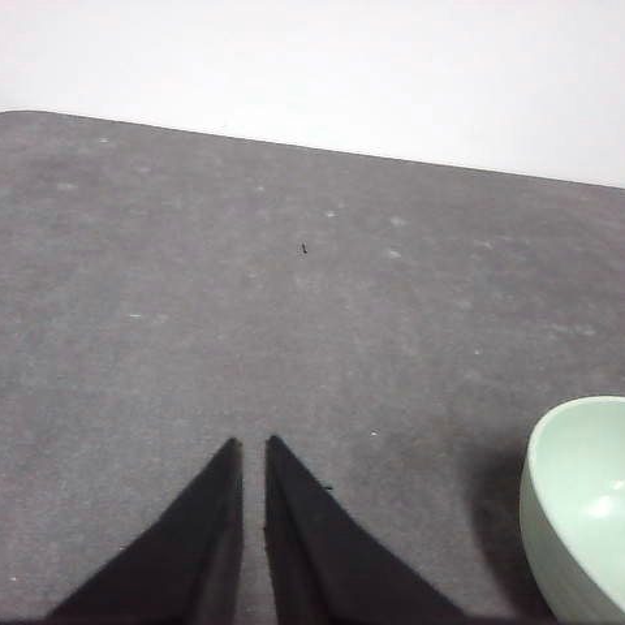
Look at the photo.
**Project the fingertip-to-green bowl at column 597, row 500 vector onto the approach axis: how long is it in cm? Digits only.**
12

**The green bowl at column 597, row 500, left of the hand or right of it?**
right

